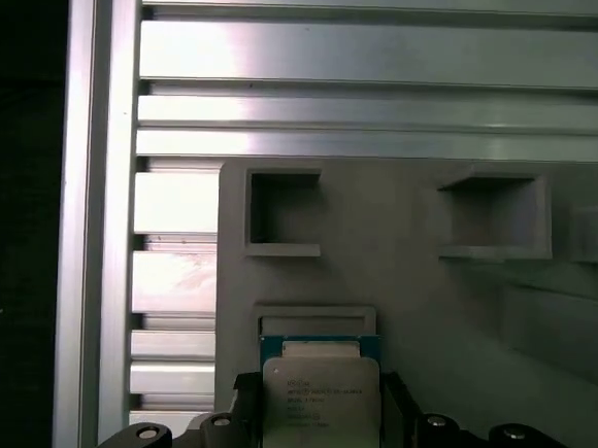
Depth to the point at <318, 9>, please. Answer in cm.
It's 21.3 centimeters away.
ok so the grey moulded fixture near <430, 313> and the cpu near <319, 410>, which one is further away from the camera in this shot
I'd go with the grey moulded fixture.
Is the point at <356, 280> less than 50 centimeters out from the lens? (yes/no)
yes
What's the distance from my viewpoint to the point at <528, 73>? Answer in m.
Estimated at 0.214 meters.
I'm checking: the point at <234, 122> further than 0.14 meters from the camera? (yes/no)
yes
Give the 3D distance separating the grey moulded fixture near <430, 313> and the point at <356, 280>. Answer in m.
Looks like 0.040 meters.
